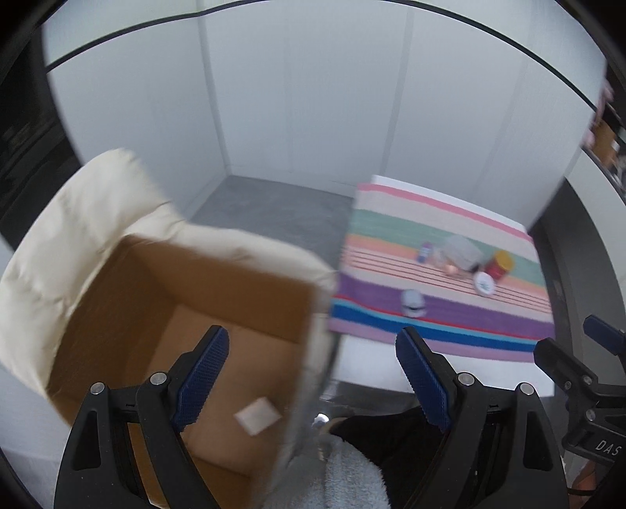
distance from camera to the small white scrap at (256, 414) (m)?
Around 0.327 metres.
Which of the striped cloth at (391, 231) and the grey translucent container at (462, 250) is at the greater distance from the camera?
I'd go with the striped cloth.
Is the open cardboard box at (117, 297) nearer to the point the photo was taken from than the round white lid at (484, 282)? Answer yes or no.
Yes.
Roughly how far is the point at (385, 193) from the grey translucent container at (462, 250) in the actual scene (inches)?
The distance is about 9.7 inches.
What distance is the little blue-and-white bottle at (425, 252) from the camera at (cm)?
Roughly 45.8 centimetres from the viewpoint.
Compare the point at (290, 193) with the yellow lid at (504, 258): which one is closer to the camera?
The yellow lid at (504, 258).
